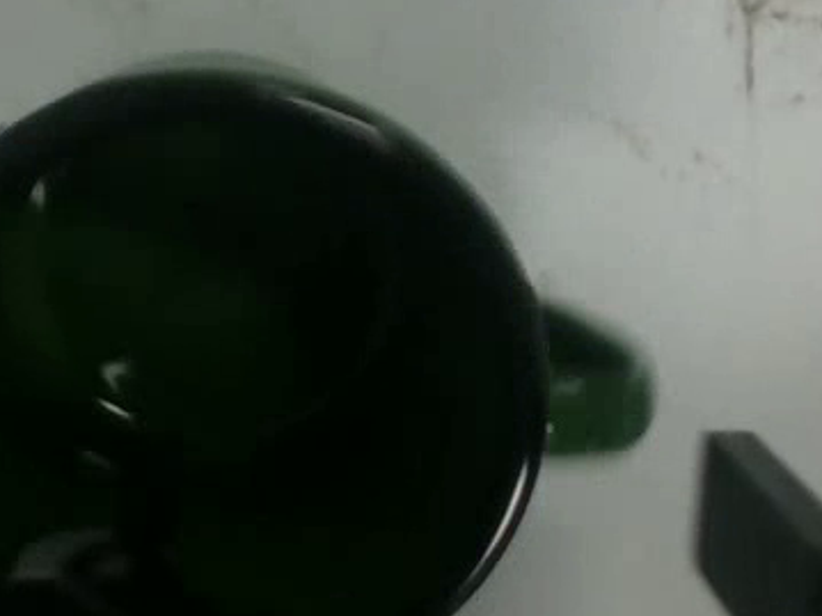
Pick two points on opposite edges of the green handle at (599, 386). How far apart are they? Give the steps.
Actual span ≈ 2.8 cm
Endpoints: (596, 321), (603, 454)
Span in pixels = √((603 − 596)² + (454 − 321)²) = 133 px
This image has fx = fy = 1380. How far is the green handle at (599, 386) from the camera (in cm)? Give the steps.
Distance = focal length × actual span / span in pixels = 1380 × 2.8 / 133 = 29.1 cm
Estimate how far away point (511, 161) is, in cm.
26.1
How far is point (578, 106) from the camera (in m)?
0.26
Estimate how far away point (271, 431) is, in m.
0.25
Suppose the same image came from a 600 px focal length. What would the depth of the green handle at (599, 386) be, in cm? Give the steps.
Distance = focal length × actual span / span in pixels = 600 × 2.8 / 133 = 12.6 cm
